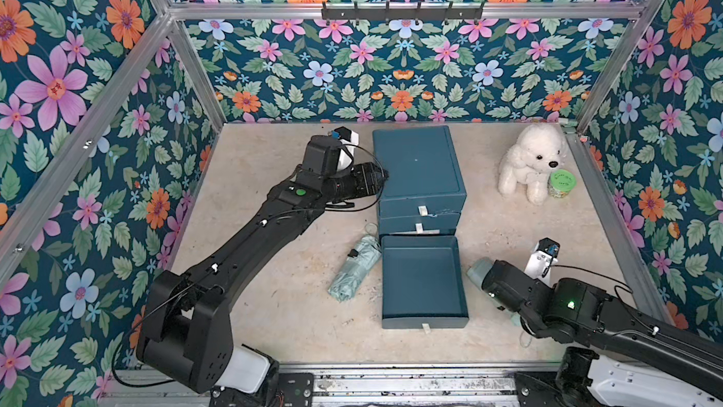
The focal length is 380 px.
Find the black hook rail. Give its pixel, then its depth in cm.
(419, 14), 93.6 cm
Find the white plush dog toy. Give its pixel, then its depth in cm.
(540, 149), 92.5 cm
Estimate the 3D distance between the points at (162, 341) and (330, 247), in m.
0.527
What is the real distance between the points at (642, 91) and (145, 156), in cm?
126.1
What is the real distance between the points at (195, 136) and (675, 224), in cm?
129.3
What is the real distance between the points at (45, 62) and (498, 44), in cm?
99.0
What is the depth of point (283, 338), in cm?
82.7
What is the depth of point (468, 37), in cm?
103.1
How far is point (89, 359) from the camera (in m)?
0.730
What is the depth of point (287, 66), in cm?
109.4
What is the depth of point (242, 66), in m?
1.101
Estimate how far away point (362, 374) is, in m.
0.782
